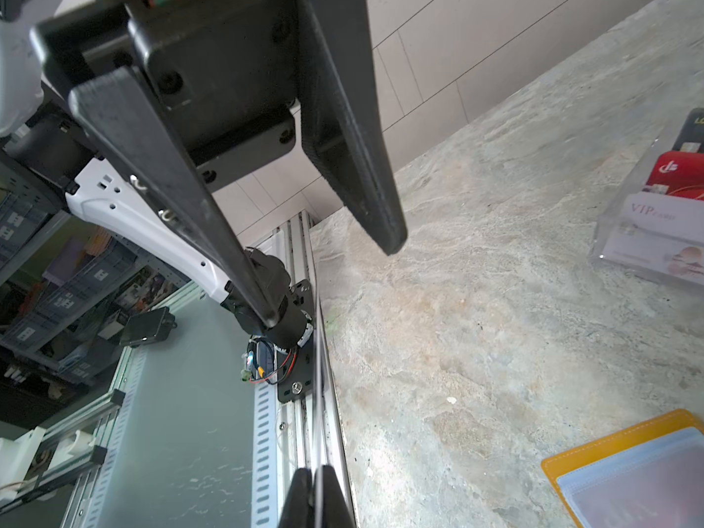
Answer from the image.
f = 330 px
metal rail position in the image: (327, 387)
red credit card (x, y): (681, 511)
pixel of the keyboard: No keyboard in this image.
